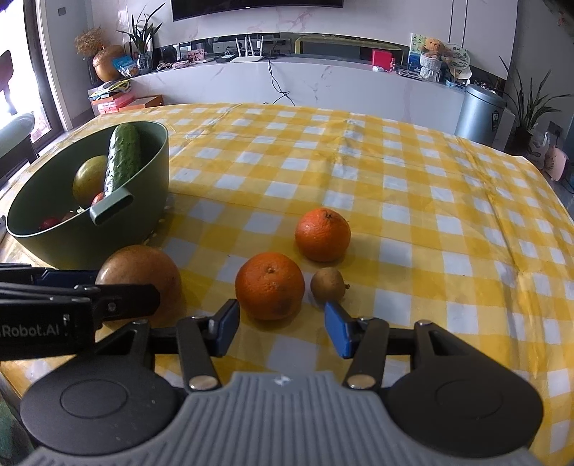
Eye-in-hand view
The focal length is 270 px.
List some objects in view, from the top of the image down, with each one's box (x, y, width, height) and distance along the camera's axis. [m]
- green potted plant: [118, 3, 47, 71]; 1.426 m
- teddy bear: [424, 38, 20, 19]; 1.122 m
- brown vase: [93, 45, 33, 37]; 1.480 m
- red box: [372, 49, 21, 22]; 1.300 m
- gray trash can: [455, 85, 51, 62]; 0.991 m
- green bowl: [6, 122, 163, 148]; 0.182 m
- green cucumber: [104, 123, 38, 74]; 0.221 m
- yellow-green round fruit: [72, 156, 35, 52]; 0.234 m
- orange fruit: [295, 208, 56, 54]; 0.201 m
- round brown fruit: [95, 245, 89, 82]; 0.143 m
- orange fruit: [235, 252, 70, 68]; 0.164 m
- small brown fruit: [310, 267, 39, 37]; 0.180 m

